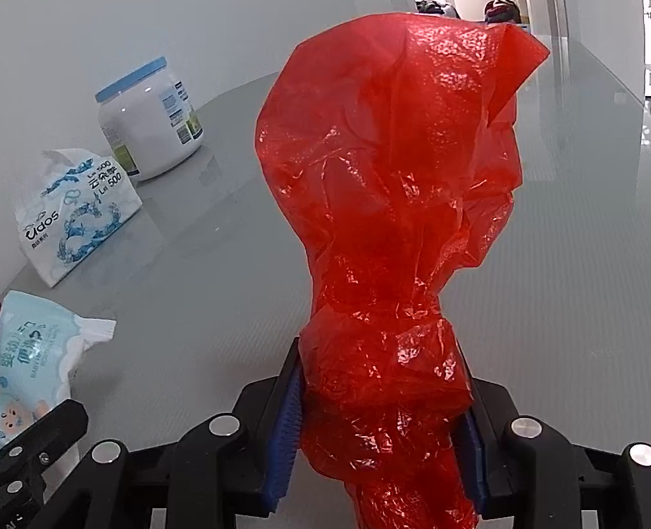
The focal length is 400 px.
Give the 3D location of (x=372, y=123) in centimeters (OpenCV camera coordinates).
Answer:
(1.1, -3.5, 9.3)

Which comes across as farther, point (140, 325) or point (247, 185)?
point (247, 185)

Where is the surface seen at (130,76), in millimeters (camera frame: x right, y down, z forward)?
(-285, -262, 473)

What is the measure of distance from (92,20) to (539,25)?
249.4 cm

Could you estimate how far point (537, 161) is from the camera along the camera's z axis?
0.283m

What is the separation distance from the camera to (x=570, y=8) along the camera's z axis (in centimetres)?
134.9

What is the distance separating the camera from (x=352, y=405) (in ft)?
0.296

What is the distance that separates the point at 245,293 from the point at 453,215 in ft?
0.654

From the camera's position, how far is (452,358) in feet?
0.293

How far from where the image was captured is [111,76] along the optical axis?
25.17 inches

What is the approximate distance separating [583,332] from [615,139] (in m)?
0.227

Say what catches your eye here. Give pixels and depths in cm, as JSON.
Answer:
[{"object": "red plastic bag", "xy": [391, 220], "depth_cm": 9.4}]

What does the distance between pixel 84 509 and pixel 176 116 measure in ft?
1.831

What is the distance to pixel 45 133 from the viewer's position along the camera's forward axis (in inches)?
20.84

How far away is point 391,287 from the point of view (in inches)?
3.88

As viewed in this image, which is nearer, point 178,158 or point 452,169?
point 452,169

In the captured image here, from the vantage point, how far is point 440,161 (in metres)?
0.092

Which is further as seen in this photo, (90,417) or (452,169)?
(90,417)
